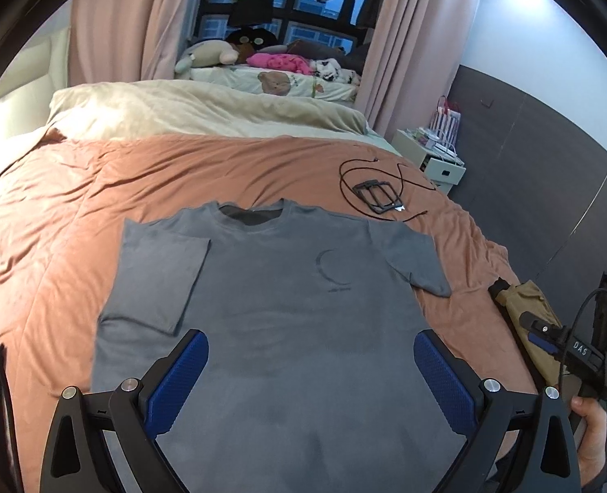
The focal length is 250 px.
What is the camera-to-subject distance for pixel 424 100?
1.244m

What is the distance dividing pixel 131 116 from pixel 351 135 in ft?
2.857

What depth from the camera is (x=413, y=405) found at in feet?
0.911

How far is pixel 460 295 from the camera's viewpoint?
469 mm

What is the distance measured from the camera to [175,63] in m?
0.933

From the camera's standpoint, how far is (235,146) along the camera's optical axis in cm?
68.3

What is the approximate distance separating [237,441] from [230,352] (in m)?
0.124

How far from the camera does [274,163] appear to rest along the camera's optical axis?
2.144ft

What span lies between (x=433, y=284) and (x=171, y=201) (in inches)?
23.67

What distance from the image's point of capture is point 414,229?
0.611m

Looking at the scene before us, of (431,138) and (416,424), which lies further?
(431,138)

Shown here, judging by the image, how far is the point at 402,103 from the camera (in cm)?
124.7

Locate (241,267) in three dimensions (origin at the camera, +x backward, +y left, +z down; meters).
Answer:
(-0.423, 0.107, 0.035)

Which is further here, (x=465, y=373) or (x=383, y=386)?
(x=383, y=386)

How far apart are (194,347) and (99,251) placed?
0.459m

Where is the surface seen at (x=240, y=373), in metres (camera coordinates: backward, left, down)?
(-0.291, 0.083, 0.165)

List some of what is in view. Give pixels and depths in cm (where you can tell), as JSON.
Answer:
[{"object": "grey T-shirt", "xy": [274, 301], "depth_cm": 38.8}, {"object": "orange bedspread", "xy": [83, 203]}, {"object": "beige duvet", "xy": [193, 106], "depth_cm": 77.1}]

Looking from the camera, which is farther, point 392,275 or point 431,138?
point 431,138
